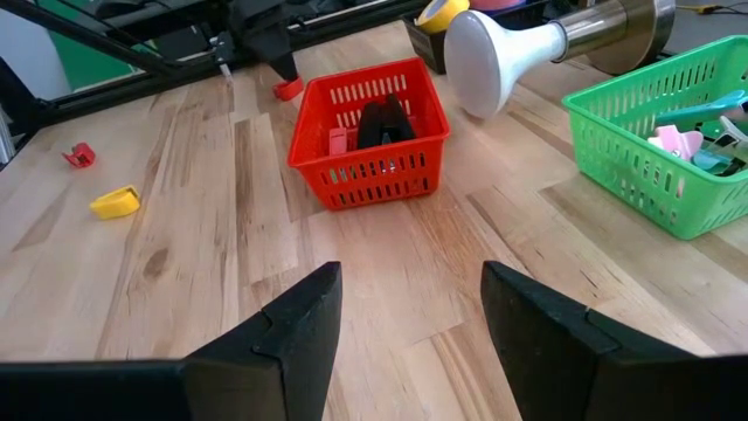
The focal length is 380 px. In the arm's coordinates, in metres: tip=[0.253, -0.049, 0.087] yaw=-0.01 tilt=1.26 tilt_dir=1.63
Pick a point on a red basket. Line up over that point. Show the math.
Red basket: pixel (367, 176)
Spot straight below the gripper: below the picture
Error right in the picture ≈ -0.036 m
Error up in the picture ≈ 0.162 m
Picture right, in the arm's axes = (cos(yaw), sin(yaw)) = (cos(-0.01), sin(-0.01)) = (1.000, -0.010)
Picture up, in the arm's axes = (-sin(yaw), cos(yaw)) = (0.010, 1.000)
Move = error right × picture right + error up × picture up = -0.036 × (1.000, -0.010) + 0.162 × (0.010, 1.000) = (-0.034, 0.162) m
Target = tip + move = (0.253, -0.049) + (-0.034, 0.162) = (0.219, 0.113) m
Length of the move = √((-0.034)² + 0.162²) = 0.166 m
Already lined up (within 0.02 m)? 0.166 ≥ 0.02, so no
